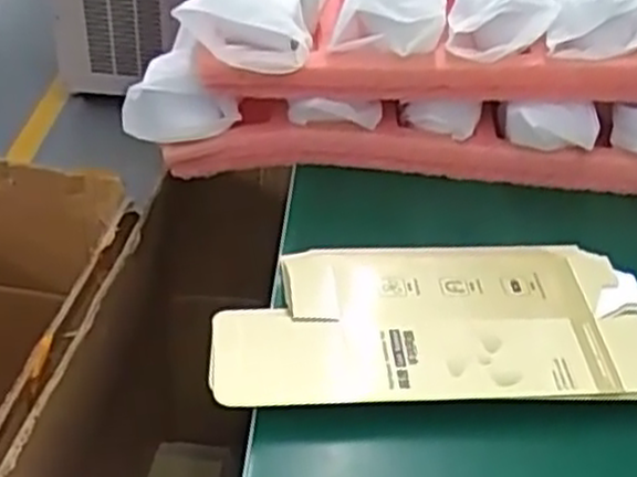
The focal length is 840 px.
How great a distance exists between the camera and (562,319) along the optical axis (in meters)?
0.520

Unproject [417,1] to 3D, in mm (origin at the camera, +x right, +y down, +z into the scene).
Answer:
(69, -164, 583)

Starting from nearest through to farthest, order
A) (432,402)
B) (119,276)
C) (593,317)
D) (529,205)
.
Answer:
1. (432,402)
2. (593,317)
3. (529,205)
4. (119,276)

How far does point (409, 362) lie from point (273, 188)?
0.535 metres

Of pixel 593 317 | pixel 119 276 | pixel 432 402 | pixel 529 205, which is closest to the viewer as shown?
pixel 432 402

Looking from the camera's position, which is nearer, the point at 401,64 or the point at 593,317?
the point at 593,317

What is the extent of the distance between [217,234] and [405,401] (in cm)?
61.5

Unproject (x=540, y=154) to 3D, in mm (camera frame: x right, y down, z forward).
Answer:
(173, -66, 650)

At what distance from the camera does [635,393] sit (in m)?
0.485

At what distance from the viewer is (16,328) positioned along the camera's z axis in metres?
1.134

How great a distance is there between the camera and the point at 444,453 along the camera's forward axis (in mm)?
471

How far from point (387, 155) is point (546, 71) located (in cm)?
13.7

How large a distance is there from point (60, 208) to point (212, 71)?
44.2 cm

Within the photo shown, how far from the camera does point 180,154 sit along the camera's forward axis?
66.5 cm

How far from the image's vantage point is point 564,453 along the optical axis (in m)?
0.476

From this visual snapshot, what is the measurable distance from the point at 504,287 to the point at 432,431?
11.6 cm

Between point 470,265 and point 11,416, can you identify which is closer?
point 470,265

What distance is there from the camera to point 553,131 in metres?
0.618

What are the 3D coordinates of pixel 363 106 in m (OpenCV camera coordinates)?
(0.035, -0.101, 0.644)

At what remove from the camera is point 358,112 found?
65.0cm

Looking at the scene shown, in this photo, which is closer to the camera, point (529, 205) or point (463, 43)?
point (463, 43)

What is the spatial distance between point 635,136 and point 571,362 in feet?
0.841

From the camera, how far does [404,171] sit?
661 mm
